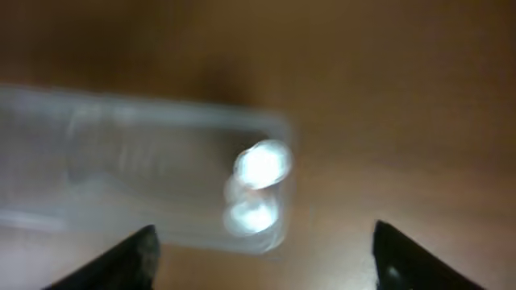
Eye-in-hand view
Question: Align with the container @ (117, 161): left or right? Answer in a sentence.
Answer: I'd say left.

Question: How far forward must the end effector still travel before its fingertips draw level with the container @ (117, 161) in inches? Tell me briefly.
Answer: Looks like 9.5 inches.

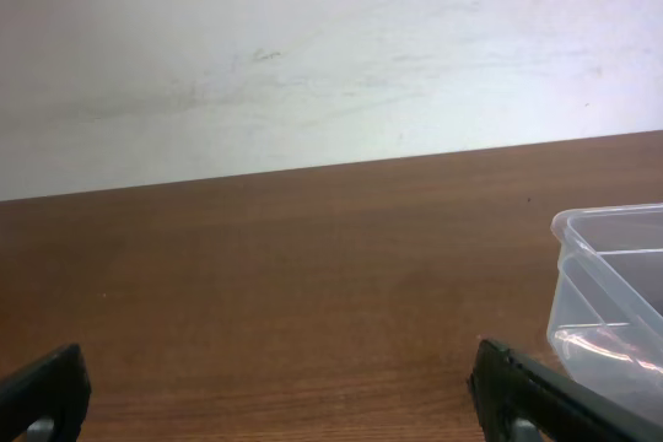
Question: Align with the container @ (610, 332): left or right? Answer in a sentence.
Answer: I'd say right.

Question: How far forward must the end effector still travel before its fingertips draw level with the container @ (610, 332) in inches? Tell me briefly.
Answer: Looks like 3.4 inches.

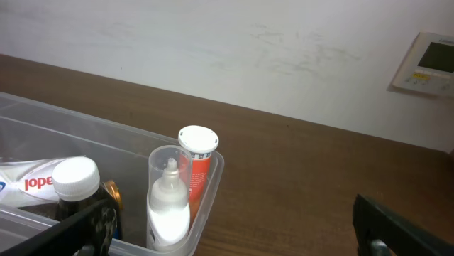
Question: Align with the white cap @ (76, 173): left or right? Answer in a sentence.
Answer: I'd say left.

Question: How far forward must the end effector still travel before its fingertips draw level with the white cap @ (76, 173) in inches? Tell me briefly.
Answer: Looks like 2.8 inches.

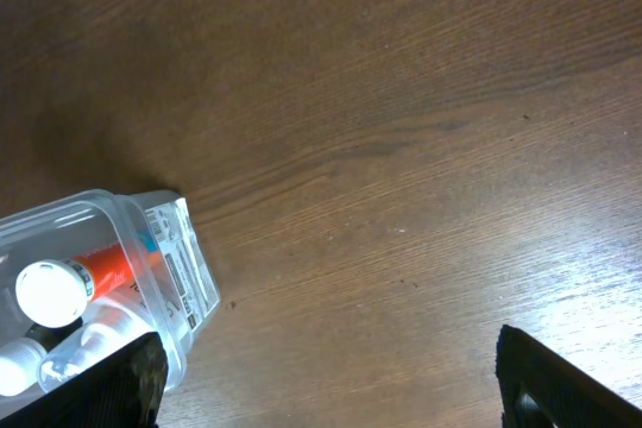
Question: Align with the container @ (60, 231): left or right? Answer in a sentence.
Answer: I'd say left.

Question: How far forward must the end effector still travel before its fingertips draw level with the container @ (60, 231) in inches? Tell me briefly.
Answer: Looks like 9.1 inches.

